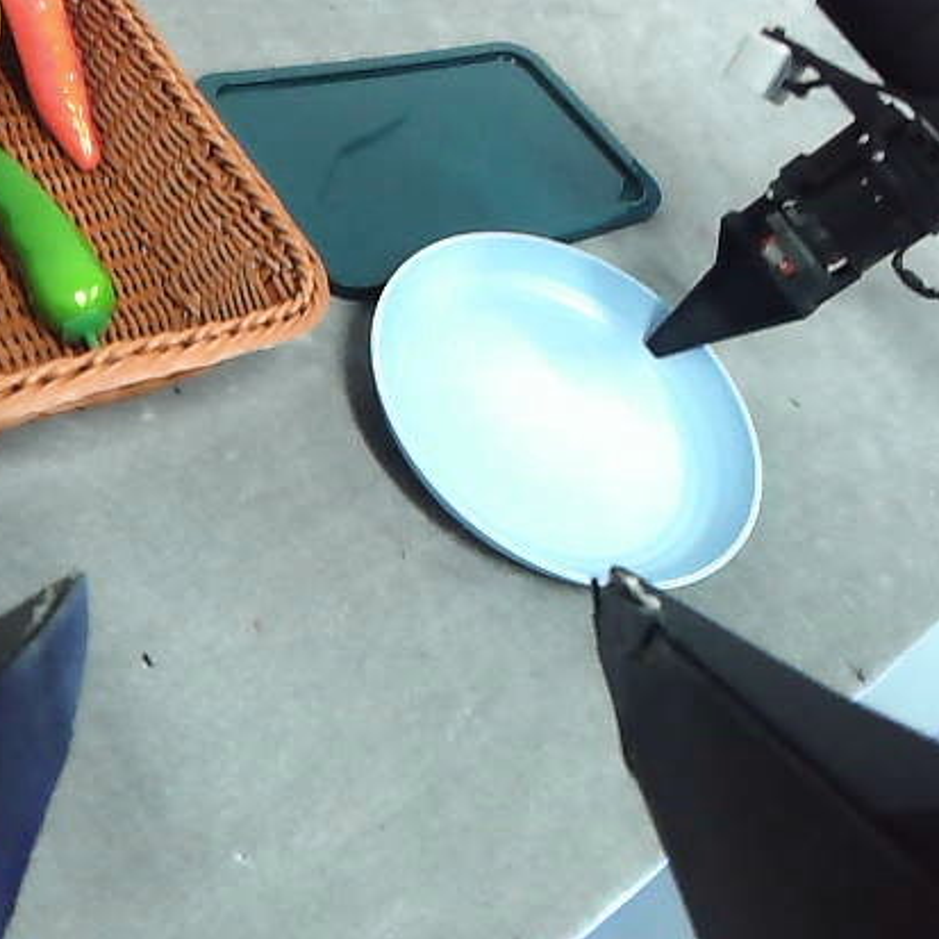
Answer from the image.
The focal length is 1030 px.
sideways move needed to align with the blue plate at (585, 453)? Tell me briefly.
Looks like 0.115 meters to the right.
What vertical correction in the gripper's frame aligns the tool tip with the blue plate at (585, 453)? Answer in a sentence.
The TCP, moving up or down in the gripper frame to center on the blue plate at (585, 453), needs to go 0.127 meters down.
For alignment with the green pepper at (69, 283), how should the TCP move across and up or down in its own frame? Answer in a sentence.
Move the gripper 0.106 meters to the left and 0.026 meters down.
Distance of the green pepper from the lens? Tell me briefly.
About 0.396 meters from the camera.
